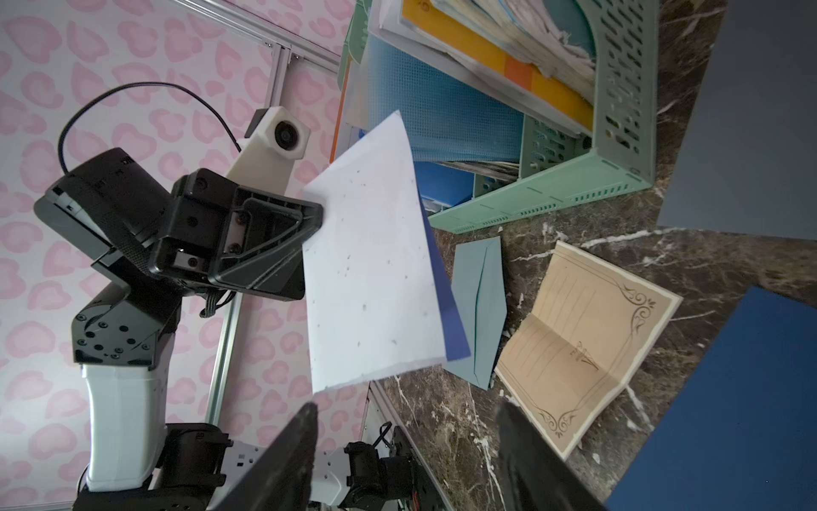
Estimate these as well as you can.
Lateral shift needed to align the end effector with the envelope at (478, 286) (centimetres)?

Approximately 11.9 centimetres right.

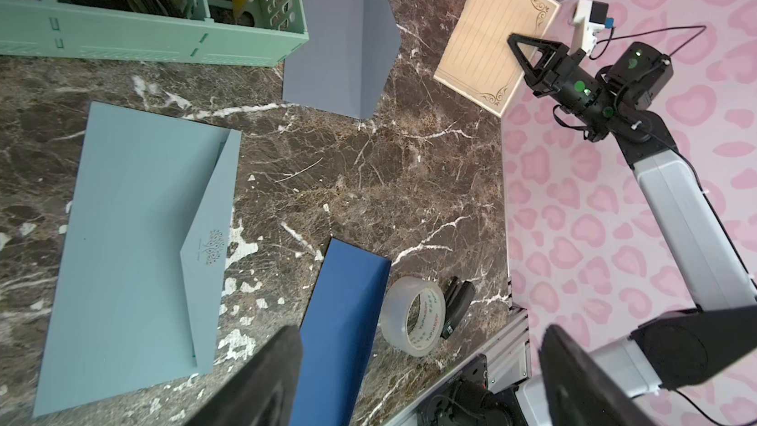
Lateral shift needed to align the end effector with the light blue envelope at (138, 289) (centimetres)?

Approximately 24.2 centimetres left.

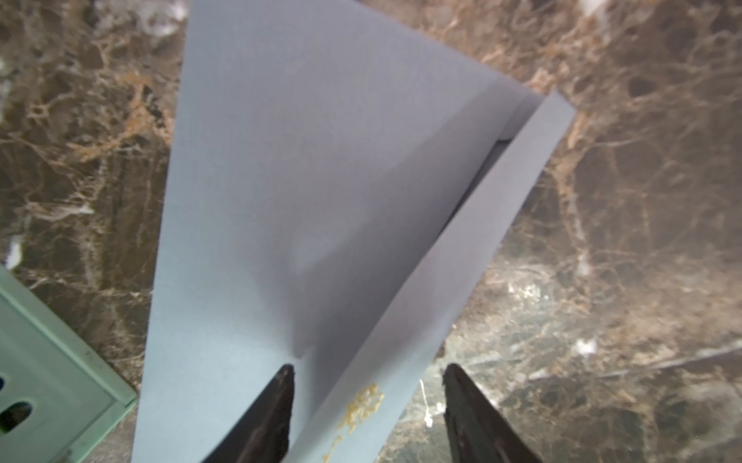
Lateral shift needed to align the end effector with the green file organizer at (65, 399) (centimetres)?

Approximately 11.7 centimetres left.

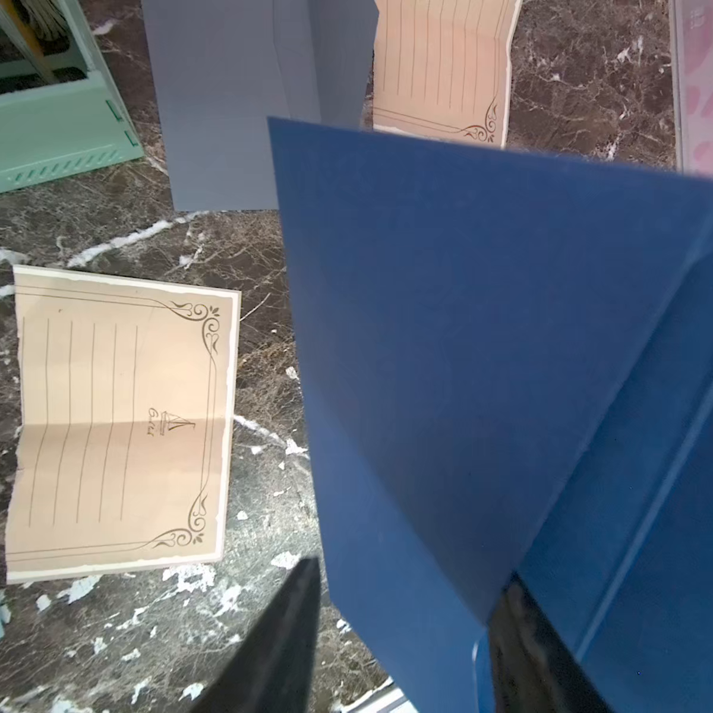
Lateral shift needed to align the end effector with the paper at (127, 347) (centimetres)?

Approximately 18.7 centimetres left.

